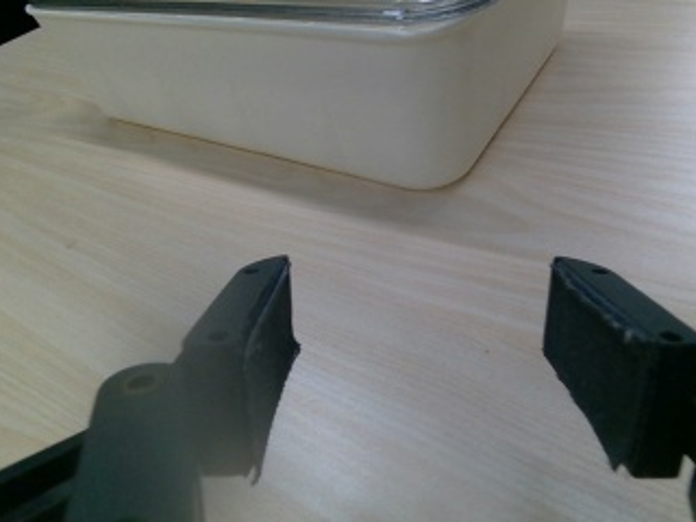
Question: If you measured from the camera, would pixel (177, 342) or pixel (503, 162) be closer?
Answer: pixel (177, 342)

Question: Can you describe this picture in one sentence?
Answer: Two dark gripper fingers are held open over a pale wooden surface, with a cream-coloured container with rounded corners behind them.

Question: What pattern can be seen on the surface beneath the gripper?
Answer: It has a fine, light wood grain with thin streaks running across it.

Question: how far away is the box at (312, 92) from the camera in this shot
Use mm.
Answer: 205

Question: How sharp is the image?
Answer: Somewhat soft and grainy

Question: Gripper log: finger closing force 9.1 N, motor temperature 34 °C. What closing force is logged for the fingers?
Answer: 9.1 N

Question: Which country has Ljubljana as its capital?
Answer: Ljubljana is the capital of Slovenia.

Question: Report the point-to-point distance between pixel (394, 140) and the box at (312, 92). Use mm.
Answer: 42

